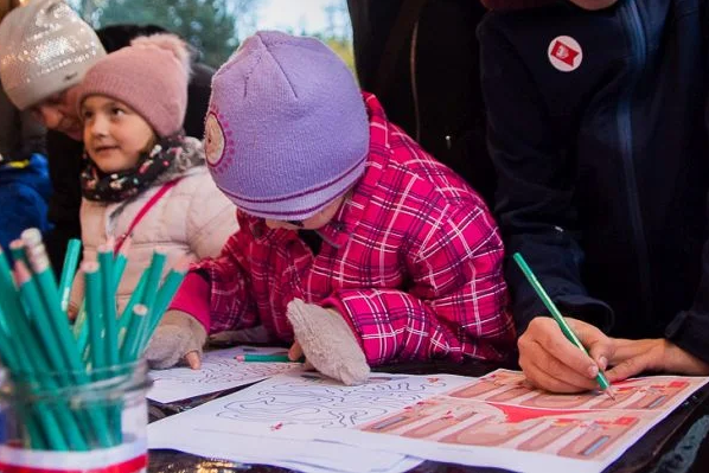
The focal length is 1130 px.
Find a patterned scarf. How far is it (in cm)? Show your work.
Pixel: (145, 171)
Endpoints: (81, 193), (202, 148)
Apparent span = √((202 - 81)² + (193 - 148)²) = 129 px
Real span ≈ 19.3 cm
Depth = focal length × real span / apparent span = 1130 × 19.3 / 129 = 169.1 cm
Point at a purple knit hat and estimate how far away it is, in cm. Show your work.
Pixel: (286, 127)
Endpoints: (281, 32), (288, 219)
Apparent span = √((288 - 281)² + (219 - 32)²) = 187 px
Real span ≈ 19.8 cm
Depth = focal length × real span / apparent span = 1130 × 19.8 / 187 = 119.6 cm
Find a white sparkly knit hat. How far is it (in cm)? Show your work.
Pixel: (44, 50)
Endpoints: (11, 100), (71, 8)
Apparent span = √((71 - 11)² + (100 - 8)²) = 110 px
Real span ≈ 18.3 cm
Depth = focal length × real span / apparent span = 1130 × 18.3 / 110 = 188.0 cm
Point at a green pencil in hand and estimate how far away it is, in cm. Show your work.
Pixel: (559, 317)
Endpoints: (515, 253), (611, 392)
Apparent span = √((611 - 515)² + (392 - 253)²) = 169 px
Real span ≈ 15.6 cm
Depth = focal length × real span / apparent span = 1130 × 15.6 / 169 = 104.3 cm
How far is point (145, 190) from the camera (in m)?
1.692
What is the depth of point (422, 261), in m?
1.224
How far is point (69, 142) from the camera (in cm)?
195.7
